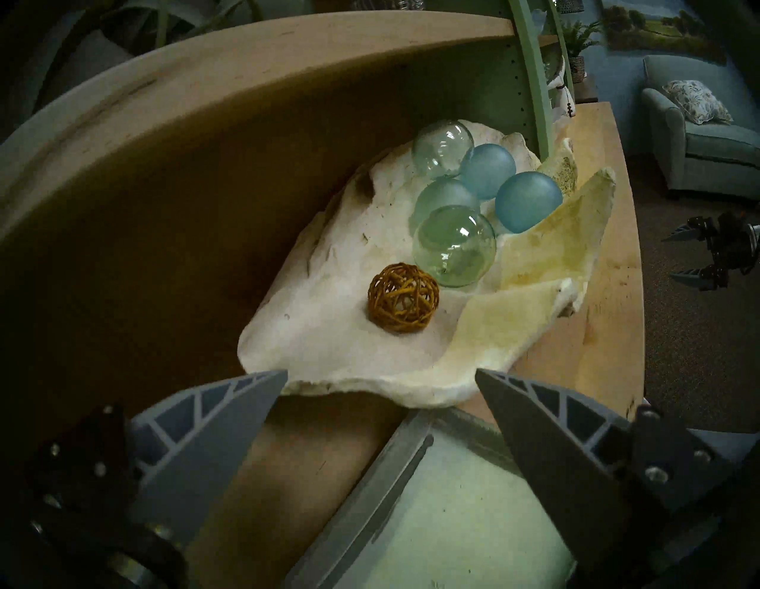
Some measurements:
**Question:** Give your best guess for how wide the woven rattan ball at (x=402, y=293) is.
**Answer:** 7.2 centimetres

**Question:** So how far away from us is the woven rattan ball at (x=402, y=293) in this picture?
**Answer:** 28.8 centimetres

